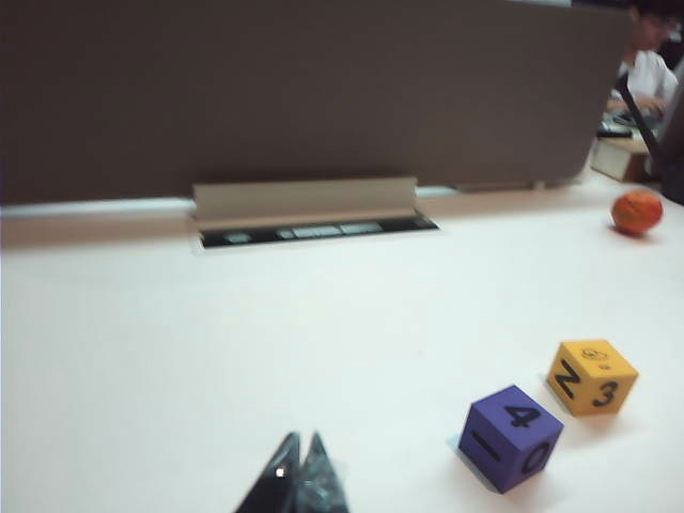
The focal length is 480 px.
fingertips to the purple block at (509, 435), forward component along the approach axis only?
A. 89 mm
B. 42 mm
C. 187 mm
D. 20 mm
C
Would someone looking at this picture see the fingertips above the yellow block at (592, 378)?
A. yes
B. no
B
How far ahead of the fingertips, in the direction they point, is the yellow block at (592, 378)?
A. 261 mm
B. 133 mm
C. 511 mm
A
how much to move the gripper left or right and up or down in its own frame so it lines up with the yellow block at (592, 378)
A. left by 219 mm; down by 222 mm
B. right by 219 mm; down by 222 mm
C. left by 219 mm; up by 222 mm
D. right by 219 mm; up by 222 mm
B
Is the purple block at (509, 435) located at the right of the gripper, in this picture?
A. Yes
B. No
A
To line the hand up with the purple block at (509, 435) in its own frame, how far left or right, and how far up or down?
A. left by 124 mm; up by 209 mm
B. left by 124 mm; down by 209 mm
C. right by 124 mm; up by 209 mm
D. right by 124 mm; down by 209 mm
D
